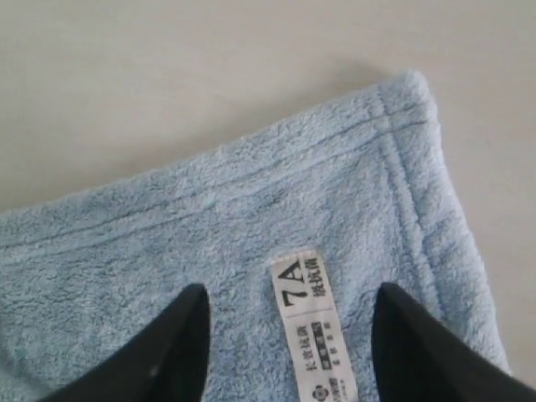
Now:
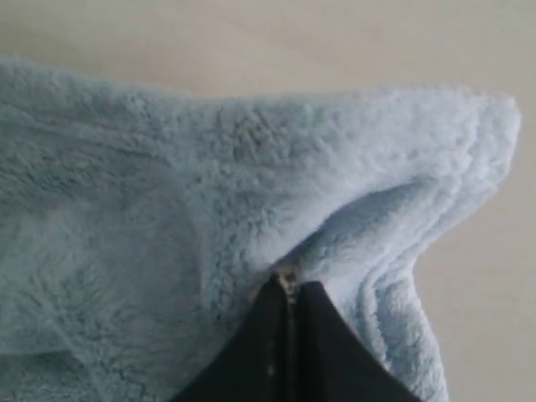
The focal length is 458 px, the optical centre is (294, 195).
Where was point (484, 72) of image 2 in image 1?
out of view
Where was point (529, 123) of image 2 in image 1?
out of view
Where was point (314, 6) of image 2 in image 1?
out of view
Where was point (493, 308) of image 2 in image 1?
out of view
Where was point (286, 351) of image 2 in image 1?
on the gripper
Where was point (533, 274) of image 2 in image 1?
out of view
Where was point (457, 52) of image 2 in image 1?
out of view
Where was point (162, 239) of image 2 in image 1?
out of view
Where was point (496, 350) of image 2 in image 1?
out of view
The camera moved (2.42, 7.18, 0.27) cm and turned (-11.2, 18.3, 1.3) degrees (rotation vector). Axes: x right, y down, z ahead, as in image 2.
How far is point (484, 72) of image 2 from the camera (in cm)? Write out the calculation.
Match in image 1: out of view, so can't triangulate
Estimated depth ≈ 17.1 cm
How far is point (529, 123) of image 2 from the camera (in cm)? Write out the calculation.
Match in image 1: out of view, so can't triangulate
Estimated depth ≈ 17.3 cm
